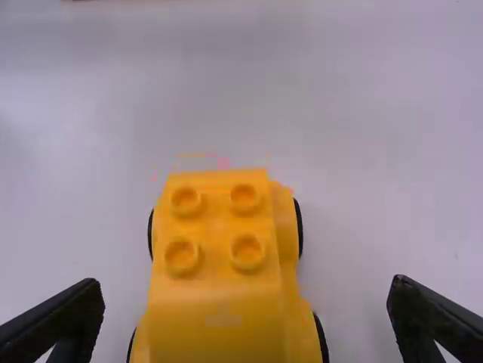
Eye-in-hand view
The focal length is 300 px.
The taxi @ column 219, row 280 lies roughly 22 millimetres from the fingertips.
